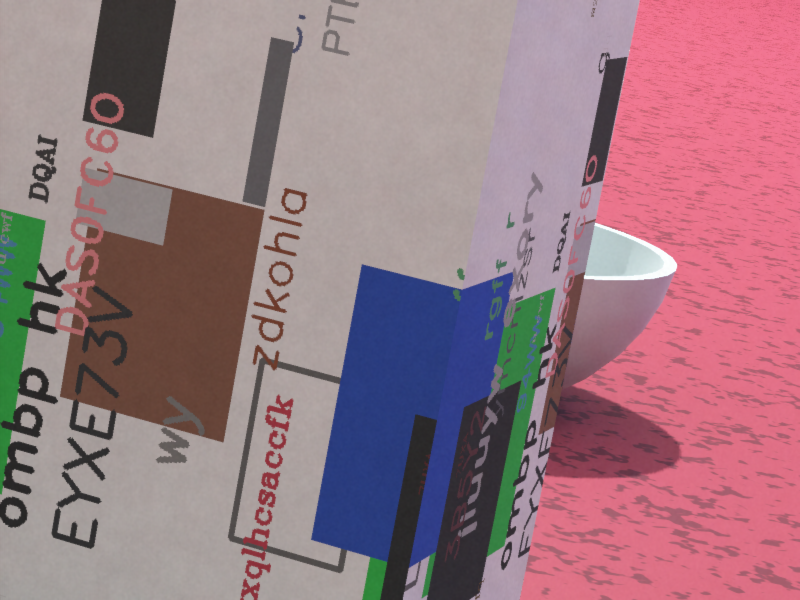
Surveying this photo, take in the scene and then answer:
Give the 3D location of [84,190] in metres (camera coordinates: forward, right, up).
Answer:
(0.389, -0.044, 0.015)

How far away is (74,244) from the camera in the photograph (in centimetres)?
39.0

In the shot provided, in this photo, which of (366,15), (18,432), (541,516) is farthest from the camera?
(541,516)

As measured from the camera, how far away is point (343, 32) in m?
0.37

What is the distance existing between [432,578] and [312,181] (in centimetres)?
5.9

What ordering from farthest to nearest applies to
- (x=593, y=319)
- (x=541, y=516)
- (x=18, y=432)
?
(x=593, y=319) → (x=541, y=516) → (x=18, y=432)

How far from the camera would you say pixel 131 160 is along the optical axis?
1.265ft

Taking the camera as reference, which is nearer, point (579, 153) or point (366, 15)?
point (366, 15)

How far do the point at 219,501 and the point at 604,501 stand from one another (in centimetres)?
19.9

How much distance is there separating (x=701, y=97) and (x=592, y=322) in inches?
30.70

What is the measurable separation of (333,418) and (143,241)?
0.120 ft

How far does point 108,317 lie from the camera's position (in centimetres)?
39.0

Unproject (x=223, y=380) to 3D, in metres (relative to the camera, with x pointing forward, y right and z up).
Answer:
(0.385, -0.024, -0.011)

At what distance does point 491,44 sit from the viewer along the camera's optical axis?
0.36 m

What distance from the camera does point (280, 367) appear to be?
381 mm

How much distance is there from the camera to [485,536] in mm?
410

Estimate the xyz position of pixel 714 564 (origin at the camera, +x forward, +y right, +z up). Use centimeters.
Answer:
(54.2, 6.1, -5.1)

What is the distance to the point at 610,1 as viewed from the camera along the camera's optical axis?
404 millimetres

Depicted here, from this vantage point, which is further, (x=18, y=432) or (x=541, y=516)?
(x=541, y=516)

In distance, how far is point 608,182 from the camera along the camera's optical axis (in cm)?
102.9

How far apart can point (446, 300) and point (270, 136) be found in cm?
3.3

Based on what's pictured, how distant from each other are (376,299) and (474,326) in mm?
15
